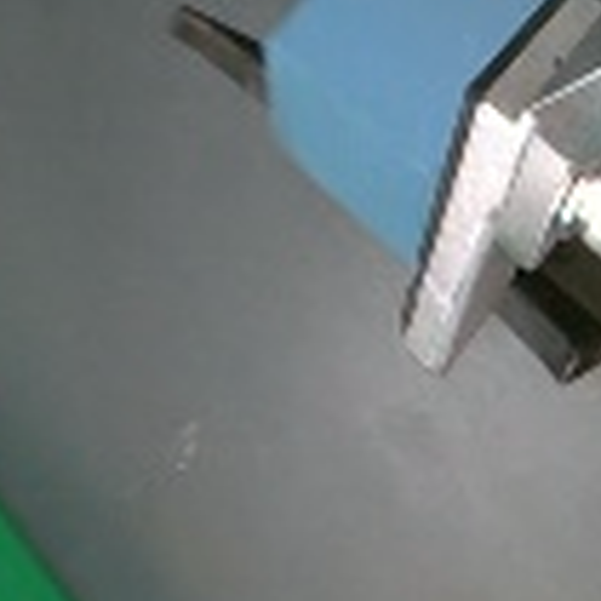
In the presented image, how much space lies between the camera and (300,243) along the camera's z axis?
306mm

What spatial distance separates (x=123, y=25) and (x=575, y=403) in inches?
7.38

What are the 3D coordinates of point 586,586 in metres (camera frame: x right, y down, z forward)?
(0.080, 0.061, 0.270)

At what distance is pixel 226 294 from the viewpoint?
317 mm

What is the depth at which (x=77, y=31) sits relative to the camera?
343 millimetres

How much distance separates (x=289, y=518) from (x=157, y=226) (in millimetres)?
93

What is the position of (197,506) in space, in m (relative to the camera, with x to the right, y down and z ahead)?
(-0.038, 0.056, 0.323)

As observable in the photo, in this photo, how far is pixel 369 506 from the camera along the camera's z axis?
0.974 feet

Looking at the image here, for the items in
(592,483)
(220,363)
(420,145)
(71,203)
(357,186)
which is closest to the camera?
(420,145)

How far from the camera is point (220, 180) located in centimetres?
31.7

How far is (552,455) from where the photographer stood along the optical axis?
27.4 cm

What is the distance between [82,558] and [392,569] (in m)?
0.125

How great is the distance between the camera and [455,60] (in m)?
0.204

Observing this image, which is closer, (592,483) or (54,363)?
(592,483)

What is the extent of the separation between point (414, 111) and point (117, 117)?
167 mm

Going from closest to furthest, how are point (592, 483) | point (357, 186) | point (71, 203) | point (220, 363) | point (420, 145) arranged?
point (420, 145) → point (357, 186) → point (592, 483) → point (220, 363) → point (71, 203)

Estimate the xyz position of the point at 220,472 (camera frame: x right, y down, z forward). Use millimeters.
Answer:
(-29, 46, 319)

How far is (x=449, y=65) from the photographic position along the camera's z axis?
0.668ft

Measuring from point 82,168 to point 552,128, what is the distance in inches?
10.26

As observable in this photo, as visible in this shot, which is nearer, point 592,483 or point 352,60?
point 352,60

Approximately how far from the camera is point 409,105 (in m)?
0.200
